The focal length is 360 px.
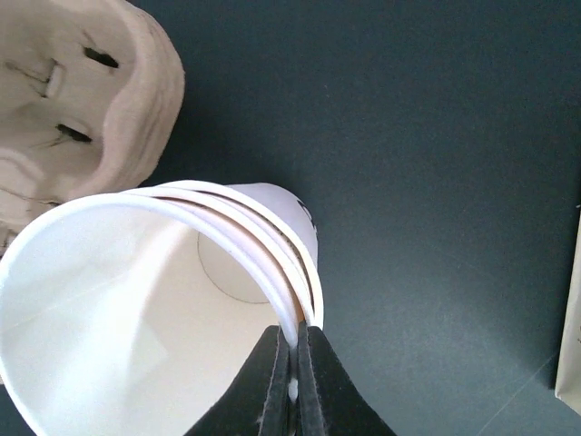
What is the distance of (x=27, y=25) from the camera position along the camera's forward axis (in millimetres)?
183

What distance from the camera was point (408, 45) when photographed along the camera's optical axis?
8.99 inches

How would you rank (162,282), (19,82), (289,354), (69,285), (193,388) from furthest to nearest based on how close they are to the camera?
(19,82) → (162,282) → (193,388) → (69,285) → (289,354)

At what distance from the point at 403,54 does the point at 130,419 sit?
0.24 meters

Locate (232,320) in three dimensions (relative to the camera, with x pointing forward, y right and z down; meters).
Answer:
(0.176, -0.029, 0.049)

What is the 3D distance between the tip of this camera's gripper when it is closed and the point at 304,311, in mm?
9

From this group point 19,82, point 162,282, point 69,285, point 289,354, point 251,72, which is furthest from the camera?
point 251,72

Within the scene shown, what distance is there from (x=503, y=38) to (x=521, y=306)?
0.18 metres

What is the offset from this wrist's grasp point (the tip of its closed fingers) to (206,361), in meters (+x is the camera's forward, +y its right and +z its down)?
(0.053, -0.036, 0.026)

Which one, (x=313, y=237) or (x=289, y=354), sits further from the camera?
(x=313, y=237)

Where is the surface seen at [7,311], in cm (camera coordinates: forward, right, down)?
(9.6, -7.8, 2.5)

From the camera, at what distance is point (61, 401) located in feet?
0.35

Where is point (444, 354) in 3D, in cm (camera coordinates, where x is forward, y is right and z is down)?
(25.0, 10.7, 9.5)

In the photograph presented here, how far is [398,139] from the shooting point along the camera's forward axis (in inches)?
9.26

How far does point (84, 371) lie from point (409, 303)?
199mm

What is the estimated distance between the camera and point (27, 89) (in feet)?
0.65

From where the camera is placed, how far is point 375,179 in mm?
239

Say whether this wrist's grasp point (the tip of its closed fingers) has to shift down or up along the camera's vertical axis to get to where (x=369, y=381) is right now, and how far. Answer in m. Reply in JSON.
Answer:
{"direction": "down", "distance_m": 0.083}

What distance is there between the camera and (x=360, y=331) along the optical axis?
252 millimetres

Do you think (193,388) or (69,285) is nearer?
(69,285)

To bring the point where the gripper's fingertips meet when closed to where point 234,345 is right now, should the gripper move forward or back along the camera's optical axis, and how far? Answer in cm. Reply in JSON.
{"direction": "forward", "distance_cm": 6.4}

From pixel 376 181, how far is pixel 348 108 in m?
0.05

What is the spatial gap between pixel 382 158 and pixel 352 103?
0.04m

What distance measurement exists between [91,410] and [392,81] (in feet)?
0.76

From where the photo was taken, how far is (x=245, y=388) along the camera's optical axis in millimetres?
61

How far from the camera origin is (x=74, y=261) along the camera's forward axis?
112mm
